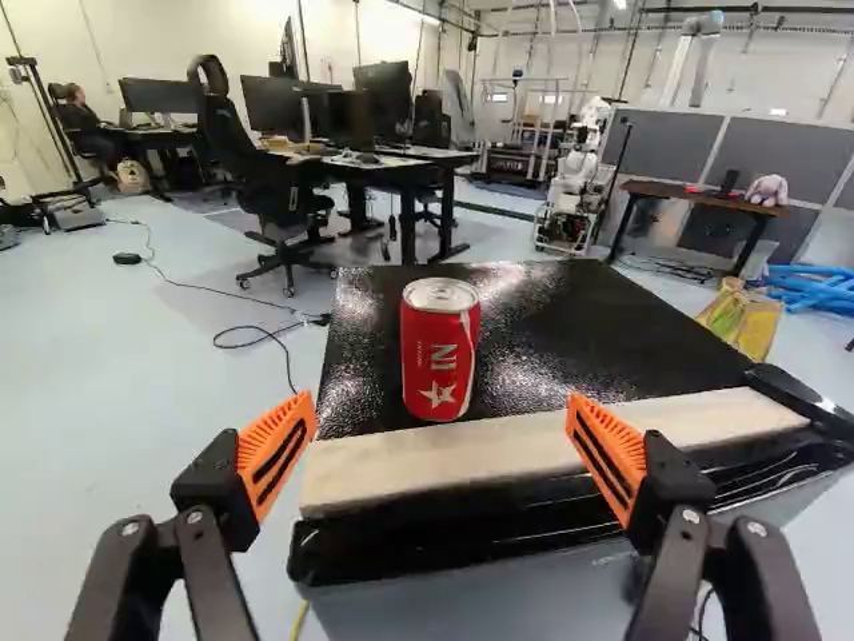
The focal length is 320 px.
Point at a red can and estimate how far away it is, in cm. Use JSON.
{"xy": [441, 351], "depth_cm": 22.0}
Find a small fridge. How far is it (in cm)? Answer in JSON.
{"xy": [559, 335], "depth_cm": 38.0}
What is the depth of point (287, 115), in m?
2.258
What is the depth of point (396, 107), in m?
2.082
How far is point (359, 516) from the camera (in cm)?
21.0
